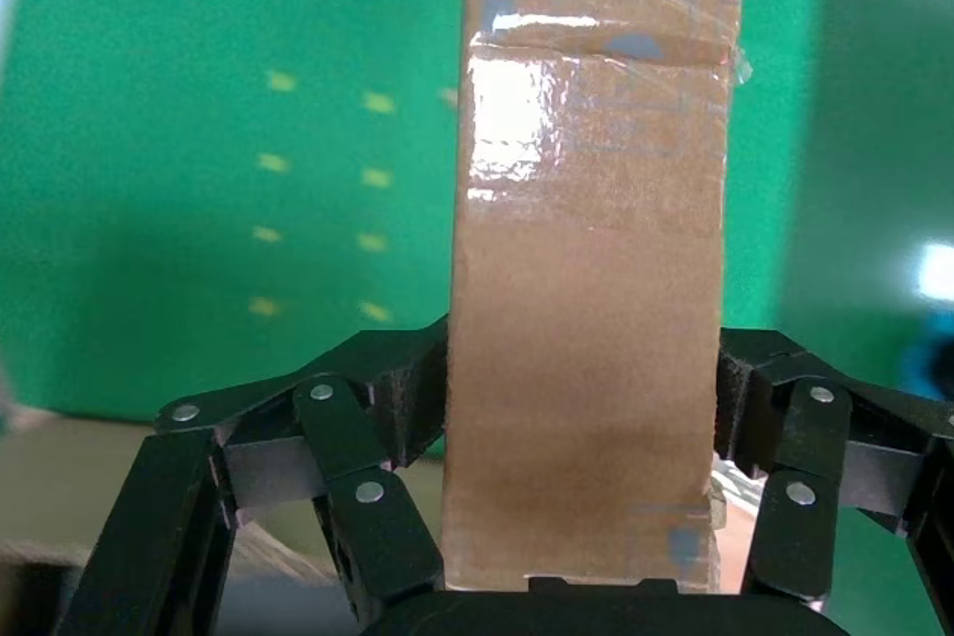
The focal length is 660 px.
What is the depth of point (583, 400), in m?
0.126
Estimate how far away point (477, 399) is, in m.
0.125
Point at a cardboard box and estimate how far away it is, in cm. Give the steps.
Position in the image: (618, 370)
Edge pixels: (457, 242), (721, 254)
Apparent span = √((721 - 457)² + (254 - 242)²) = 264 px
Real span ≈ 4.9 cm
Depth = focal length × real span / apparent span = 660 × 4.9 / 264 = 12.3 cm
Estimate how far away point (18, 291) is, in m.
0.441
